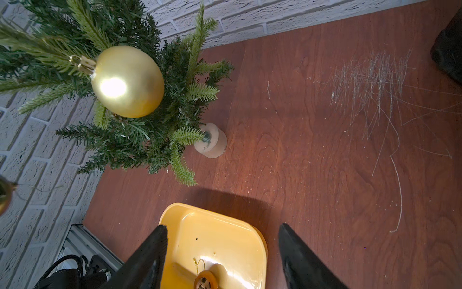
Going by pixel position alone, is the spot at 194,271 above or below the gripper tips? The spot at 194,271 appears below the gripper tips in the photo.
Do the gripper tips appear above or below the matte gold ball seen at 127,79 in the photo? The gripper tips appear below the matte gold ball seen at 127,79 in the photo.
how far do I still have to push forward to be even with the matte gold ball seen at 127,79 Depth-wise, along the approach, the matte gold ball seen at 127,79 lies in front of the fingers by 71mm.
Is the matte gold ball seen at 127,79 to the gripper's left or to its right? In the photo, the matte gold ball seen at 127,79 is found to the left of the gripper.
